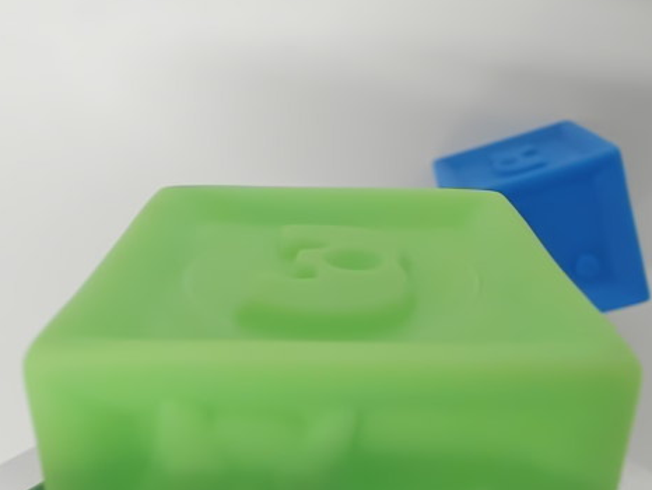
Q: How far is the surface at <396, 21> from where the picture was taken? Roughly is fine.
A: Close to 258 mm.
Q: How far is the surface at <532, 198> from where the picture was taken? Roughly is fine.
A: Close to 227 mm.
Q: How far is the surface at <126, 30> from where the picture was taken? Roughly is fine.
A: Close to 261 mm.
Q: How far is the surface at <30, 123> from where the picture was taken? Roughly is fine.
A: Close to 273 mm.
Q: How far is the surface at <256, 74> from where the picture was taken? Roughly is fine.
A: Close to 266 mm.
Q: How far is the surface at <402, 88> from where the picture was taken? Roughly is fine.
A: Close to 266 mm.
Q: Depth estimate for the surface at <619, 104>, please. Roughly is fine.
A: About 266 mm.
